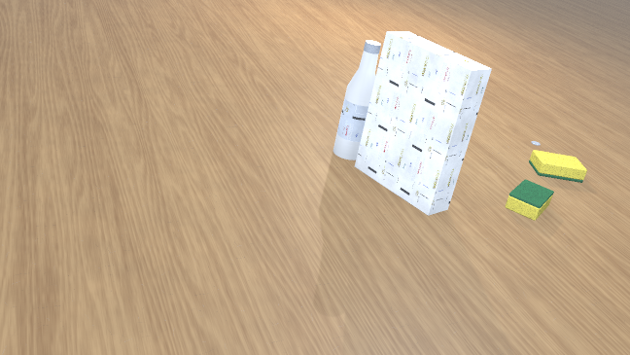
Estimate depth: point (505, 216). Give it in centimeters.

About 122 centimeters

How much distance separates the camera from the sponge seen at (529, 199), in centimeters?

About 123 centimeters

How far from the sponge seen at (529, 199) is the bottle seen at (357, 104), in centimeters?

About 37 centimeters

